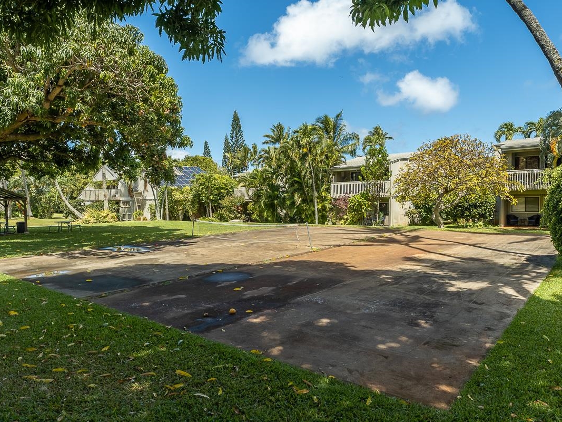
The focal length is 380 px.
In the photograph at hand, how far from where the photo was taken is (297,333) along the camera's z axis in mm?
4847

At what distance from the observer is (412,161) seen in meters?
20.8

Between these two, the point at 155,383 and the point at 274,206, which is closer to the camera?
the point at 155,383

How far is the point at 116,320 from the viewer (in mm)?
5297

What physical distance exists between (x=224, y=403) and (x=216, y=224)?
955 inches

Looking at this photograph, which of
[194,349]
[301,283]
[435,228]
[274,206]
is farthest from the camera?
[274,206]

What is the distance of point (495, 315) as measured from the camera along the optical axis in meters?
5.50

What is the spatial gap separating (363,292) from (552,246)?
9899 millimetres

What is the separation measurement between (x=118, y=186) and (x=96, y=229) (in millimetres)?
19411

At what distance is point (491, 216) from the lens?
23529mm

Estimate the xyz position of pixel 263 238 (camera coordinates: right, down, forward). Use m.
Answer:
(-0.82, 1.25, 17.16)

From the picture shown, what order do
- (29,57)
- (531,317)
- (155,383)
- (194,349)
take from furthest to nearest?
(29,57) → (531,317) → (194,349) → (155,383)

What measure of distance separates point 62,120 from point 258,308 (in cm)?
1140

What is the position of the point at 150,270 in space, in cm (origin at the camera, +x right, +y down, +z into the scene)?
(-328, 149, 950)

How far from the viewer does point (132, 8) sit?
4.35m

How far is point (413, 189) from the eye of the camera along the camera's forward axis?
20.6 metres

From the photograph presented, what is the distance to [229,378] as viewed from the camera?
358 centimetres

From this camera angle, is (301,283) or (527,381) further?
(301,283)

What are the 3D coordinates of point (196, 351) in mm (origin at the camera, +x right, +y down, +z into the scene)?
(-942, 1560, 4219)

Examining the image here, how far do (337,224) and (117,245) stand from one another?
15.6m

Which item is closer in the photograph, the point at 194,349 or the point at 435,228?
the point at 194,349

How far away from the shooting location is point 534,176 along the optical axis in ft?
78.8

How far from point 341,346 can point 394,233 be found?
15191 millimetres
